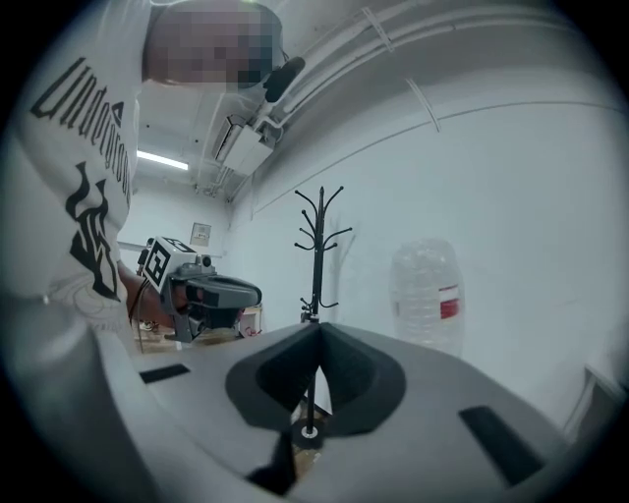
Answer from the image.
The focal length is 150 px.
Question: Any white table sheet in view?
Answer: Nope

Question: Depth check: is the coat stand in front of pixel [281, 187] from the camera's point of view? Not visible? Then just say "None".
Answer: Yep

